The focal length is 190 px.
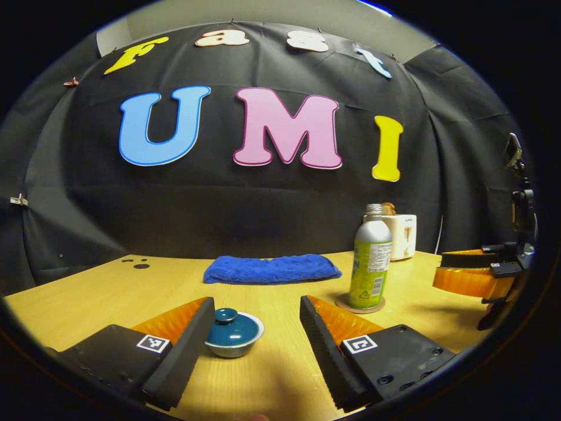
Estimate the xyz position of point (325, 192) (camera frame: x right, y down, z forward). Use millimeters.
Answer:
(153, -69, 632)

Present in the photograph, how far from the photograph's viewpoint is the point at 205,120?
0.523 m

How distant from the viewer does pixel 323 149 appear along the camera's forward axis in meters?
0.604

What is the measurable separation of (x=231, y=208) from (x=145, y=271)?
35.3 centimetres

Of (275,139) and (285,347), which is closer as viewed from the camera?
(285,347)

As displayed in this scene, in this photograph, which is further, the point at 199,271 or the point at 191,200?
the point at 191,200

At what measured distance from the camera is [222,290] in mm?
355

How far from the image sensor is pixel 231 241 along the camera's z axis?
1.956 feet

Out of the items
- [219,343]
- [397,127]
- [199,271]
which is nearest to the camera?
[219,343]

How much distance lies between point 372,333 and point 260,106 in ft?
2.235

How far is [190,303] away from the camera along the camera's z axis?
0.119m

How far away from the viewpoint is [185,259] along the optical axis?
23.15 inches

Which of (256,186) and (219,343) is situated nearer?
(219,343)

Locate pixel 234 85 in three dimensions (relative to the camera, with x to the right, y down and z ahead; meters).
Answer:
(-0.152, -0.523, 0.529)

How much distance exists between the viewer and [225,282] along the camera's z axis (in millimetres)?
397

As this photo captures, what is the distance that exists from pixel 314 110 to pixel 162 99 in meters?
0.555

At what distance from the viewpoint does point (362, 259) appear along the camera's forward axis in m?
0.265

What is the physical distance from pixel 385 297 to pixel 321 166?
0.485m

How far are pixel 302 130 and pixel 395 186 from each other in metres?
0.461

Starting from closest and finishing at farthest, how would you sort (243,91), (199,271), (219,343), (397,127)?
(219,343), (199,271), (243,91), (397,127)

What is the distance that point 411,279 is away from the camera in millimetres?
356

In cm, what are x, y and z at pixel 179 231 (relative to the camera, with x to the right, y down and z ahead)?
(-33.4, 8.0, 56.2)

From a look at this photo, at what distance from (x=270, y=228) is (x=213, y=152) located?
1.083 feet
